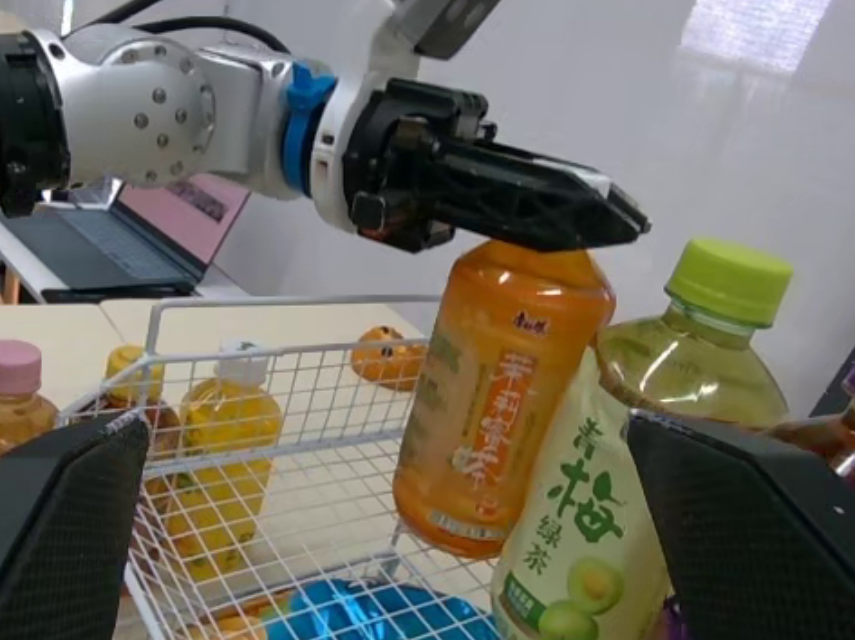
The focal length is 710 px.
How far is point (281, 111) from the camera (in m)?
0.30
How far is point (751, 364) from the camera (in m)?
0.22
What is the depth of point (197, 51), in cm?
30.0
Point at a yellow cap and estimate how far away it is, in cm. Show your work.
Location: (729, 281)
Edges: (680, 260), (781, 300)
Span in the image = √((781 − 680)² + (300 − 260)²) = 109 px
True span ≈ 3.2 cm
Distance = focal length × true span ÷ span in the image = 710 × 3.2 ÷ 109 = 20.8 cm
